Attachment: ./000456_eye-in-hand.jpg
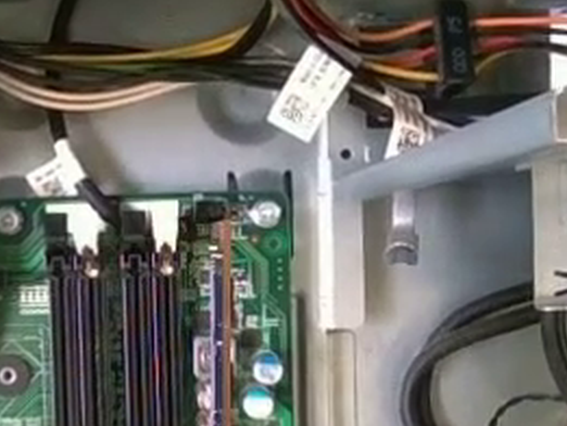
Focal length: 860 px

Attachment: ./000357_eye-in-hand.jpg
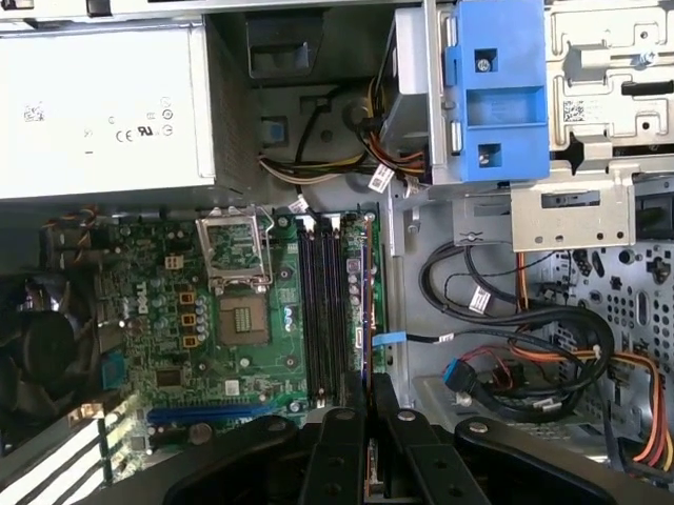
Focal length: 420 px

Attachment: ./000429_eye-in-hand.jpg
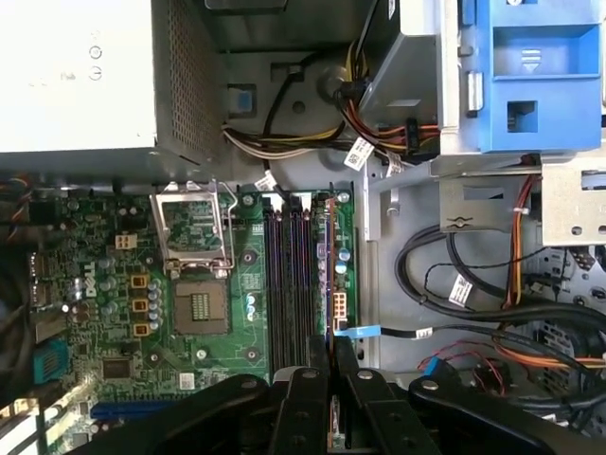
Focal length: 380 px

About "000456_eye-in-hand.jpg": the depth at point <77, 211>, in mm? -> 228
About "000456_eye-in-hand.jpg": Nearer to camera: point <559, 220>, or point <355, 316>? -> point <559, 220>
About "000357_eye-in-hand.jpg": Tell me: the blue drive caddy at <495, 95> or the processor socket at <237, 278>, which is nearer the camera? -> blue drive caddy
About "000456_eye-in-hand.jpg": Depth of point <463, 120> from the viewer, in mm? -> 236
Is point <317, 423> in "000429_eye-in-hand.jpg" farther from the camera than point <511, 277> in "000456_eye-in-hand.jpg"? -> no
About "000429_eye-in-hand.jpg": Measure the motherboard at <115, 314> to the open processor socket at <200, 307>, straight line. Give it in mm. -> 67
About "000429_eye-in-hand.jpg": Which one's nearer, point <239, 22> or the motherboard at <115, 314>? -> point <239, 22>
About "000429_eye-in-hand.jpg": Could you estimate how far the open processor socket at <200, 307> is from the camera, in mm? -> 285
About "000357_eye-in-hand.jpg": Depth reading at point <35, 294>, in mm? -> 241
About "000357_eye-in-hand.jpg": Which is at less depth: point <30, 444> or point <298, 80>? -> point <30, 444>
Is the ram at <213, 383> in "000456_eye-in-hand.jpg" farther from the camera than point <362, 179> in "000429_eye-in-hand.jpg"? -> no
